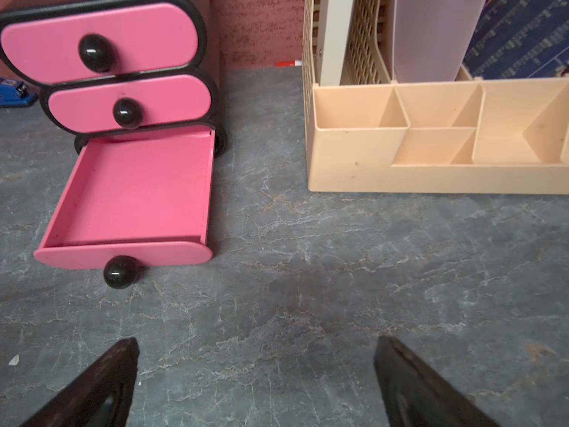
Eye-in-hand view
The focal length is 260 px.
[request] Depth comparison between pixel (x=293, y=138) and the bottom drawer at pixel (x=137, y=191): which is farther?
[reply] Pixel (x=293, y=138)
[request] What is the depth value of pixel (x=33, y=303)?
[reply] 238 mm
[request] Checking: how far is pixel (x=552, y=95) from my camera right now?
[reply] 290 mm
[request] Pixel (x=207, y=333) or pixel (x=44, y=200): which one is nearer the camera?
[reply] Pixel (x=207, y=333)
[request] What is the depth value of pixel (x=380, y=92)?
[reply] 282 mm
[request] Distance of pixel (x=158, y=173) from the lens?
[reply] 321 mm
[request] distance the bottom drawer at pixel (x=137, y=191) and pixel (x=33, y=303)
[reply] 153 mm
